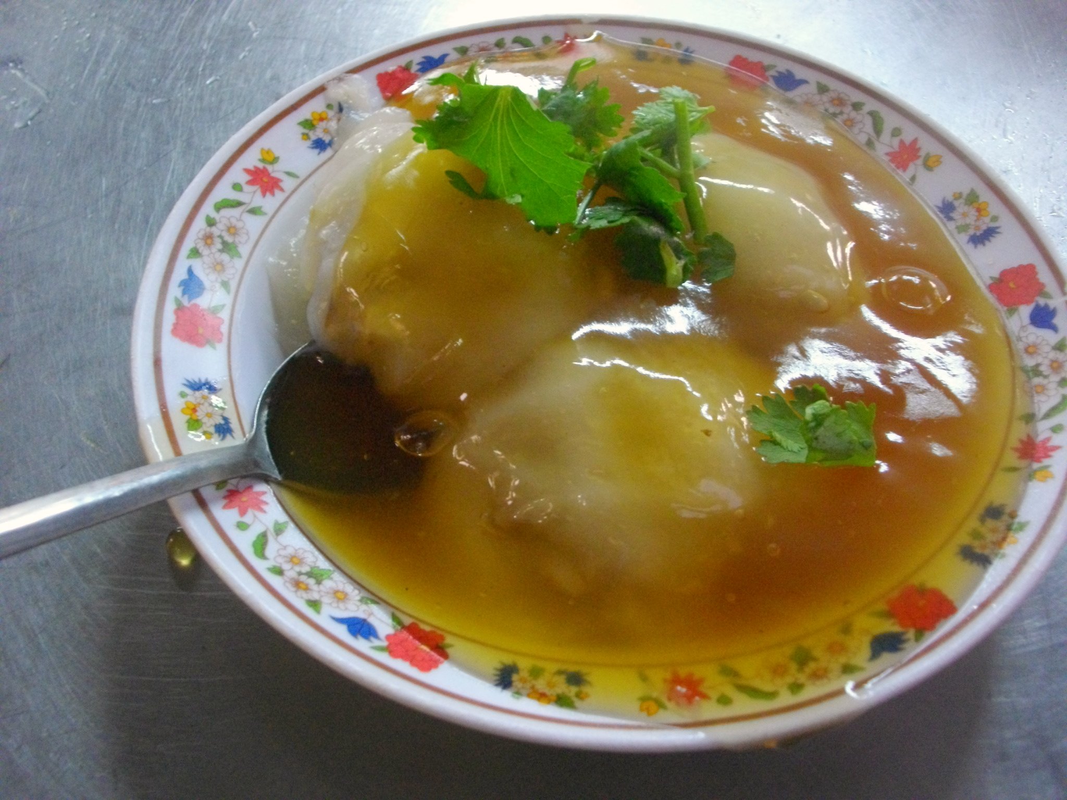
In reality, the herb stem at (688, 174) is 3 mm wide.
The width across the dumpling at (611, 460) works out to 61 mm.
Edge to edge, the cilantro sprig at (581, 154) spans 34 mm.
The depth of the cilantro sprig at (581, 154) is 192 mm.
